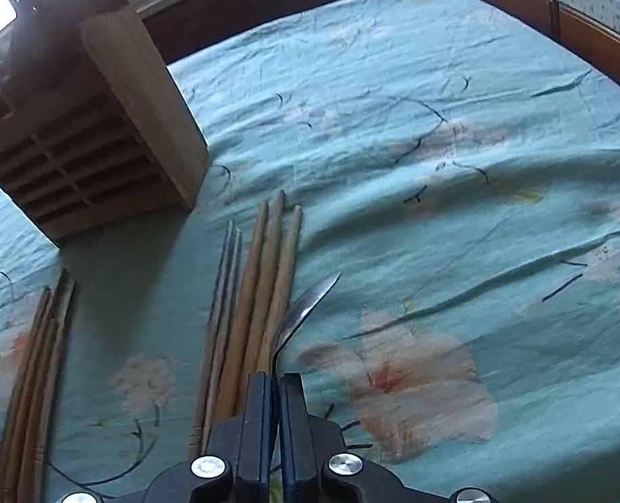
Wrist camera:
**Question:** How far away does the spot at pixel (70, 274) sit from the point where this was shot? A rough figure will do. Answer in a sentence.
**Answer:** The camera is separated from the spot at pixel (70, 274) by 10 in.

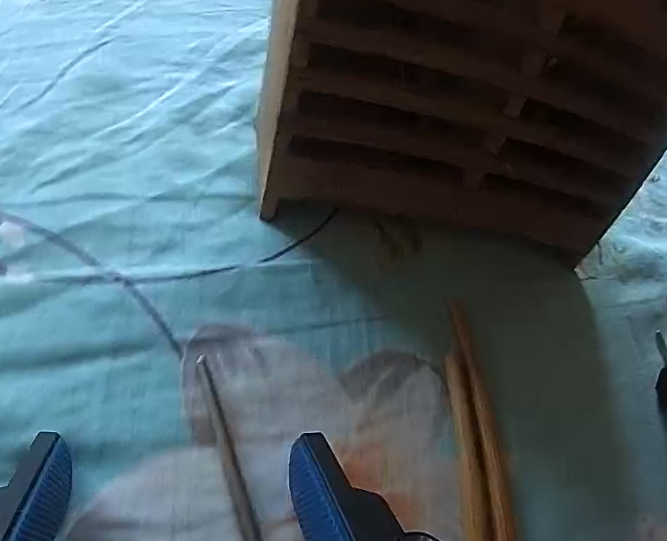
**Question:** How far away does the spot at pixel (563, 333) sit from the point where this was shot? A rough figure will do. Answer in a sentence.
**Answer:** The camera is separated from the spot at pixel (563, 333) by 7 in.

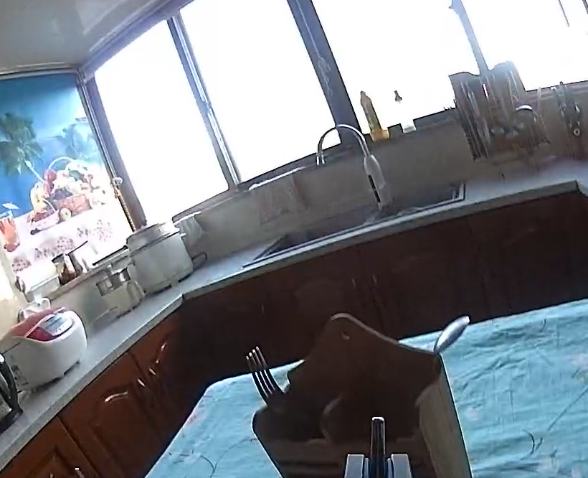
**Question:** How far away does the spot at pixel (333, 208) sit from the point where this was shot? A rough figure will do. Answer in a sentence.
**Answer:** The camera is separated from the spot at pixel (333, 208) by 76 in.

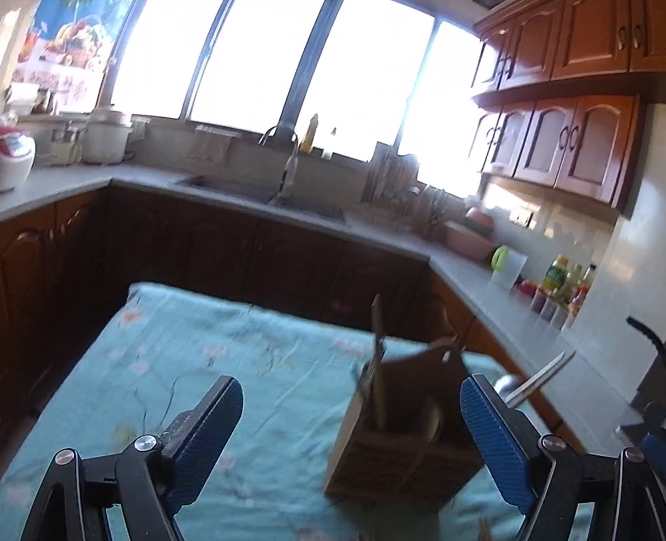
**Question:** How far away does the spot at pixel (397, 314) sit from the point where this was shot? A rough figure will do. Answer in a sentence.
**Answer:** The camera is separated from the spot at pixel (397, 314) by 55 in.

